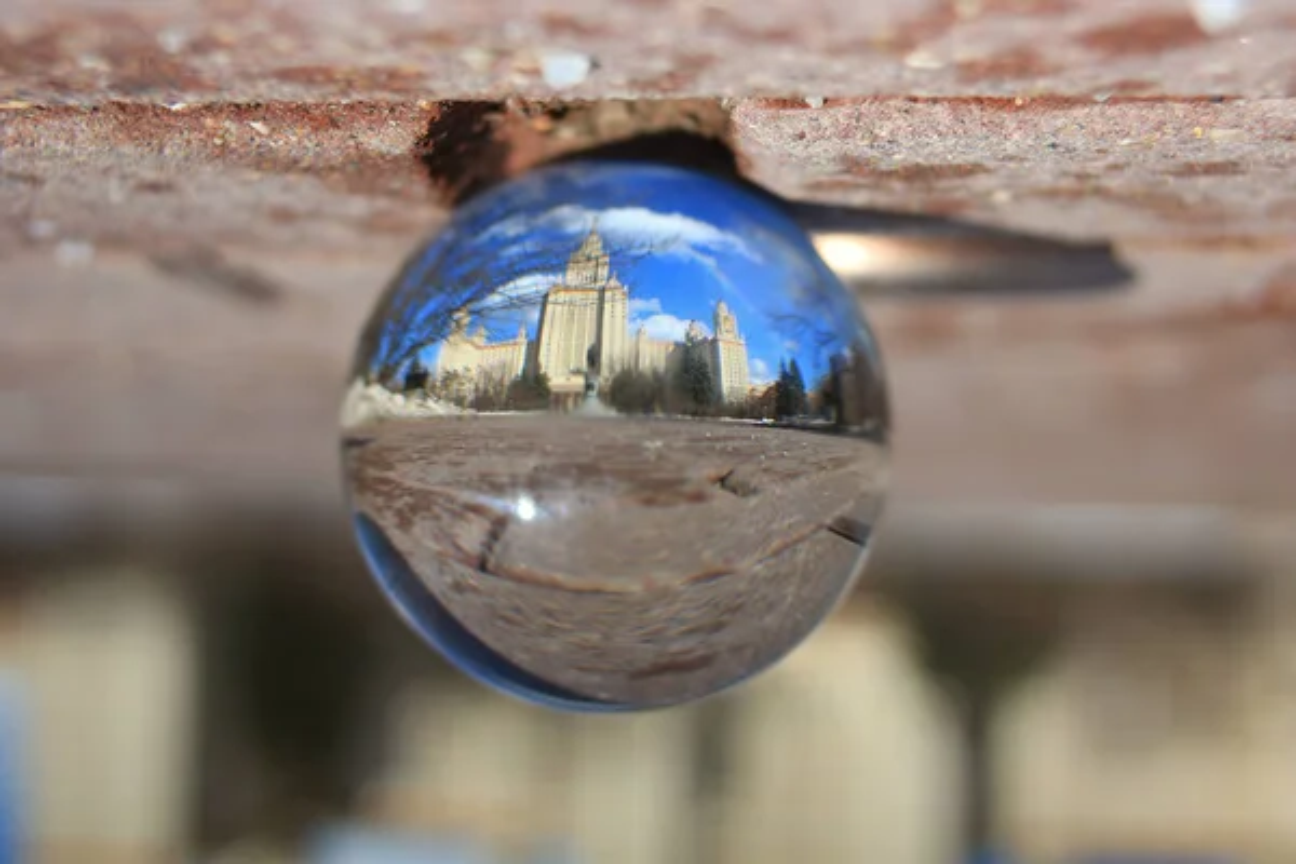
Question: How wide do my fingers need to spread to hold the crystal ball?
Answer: 2.4 inches

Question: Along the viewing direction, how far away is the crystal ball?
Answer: 9.0 inches

